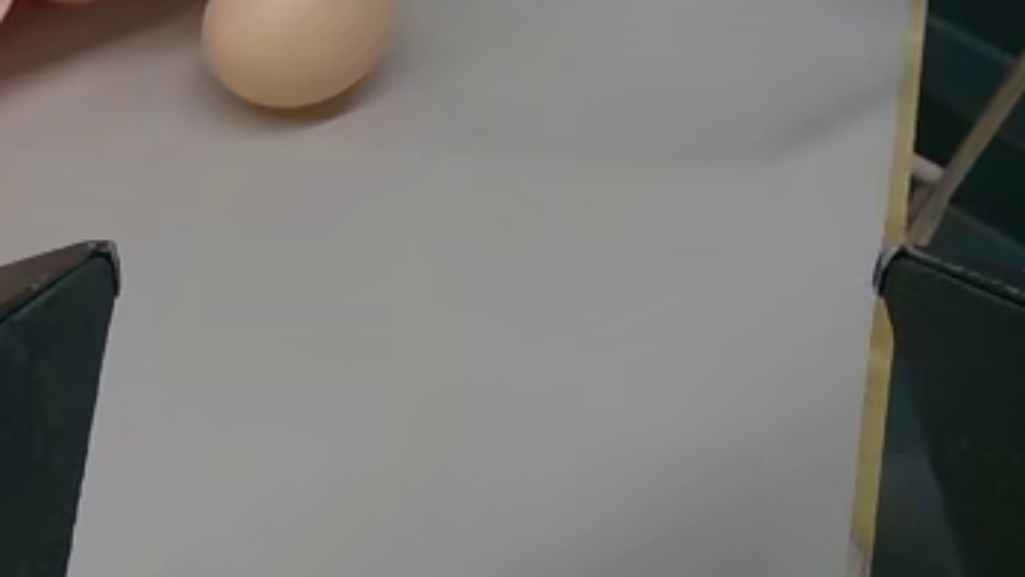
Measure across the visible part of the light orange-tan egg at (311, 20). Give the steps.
Real size ~ 4.3 cm
Edges: (203, 20), (390, 20)
Size in the image = 390 - 203 = 187 px
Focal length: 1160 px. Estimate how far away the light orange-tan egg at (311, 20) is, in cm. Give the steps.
Distance = focal length * real size / size in the image = 1160 * 4.3 / 187 = 26.7 cm
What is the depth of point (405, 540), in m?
0.20
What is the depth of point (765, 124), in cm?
29.9
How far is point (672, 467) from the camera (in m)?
0.22
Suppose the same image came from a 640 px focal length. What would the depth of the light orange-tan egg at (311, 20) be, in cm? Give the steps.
Distance = focal length * real size / size in the image = 640 * 4.3 / 187 = 14.7 cm
